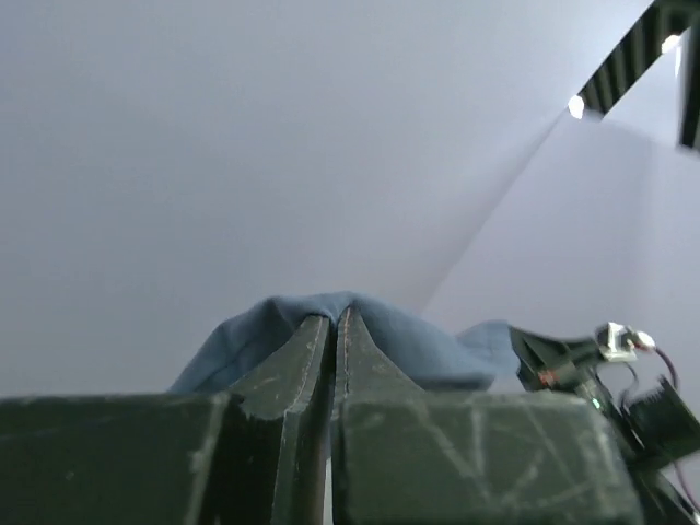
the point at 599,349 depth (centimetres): 53.9
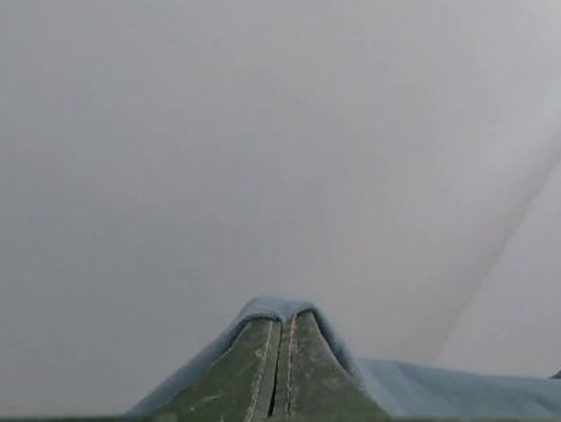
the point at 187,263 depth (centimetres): 46.8
